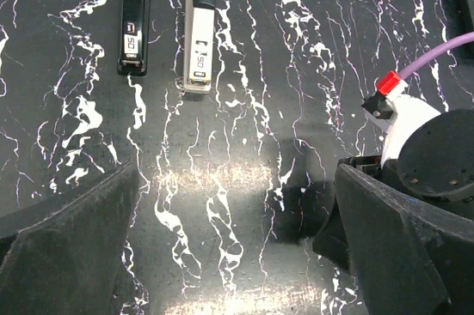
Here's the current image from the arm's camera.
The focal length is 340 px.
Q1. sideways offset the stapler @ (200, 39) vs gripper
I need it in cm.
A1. Left 4.4 cm.

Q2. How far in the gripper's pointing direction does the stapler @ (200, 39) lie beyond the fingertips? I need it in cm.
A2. 23.4 cm.

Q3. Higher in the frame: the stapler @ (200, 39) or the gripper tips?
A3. The stapler @ (200, 39).

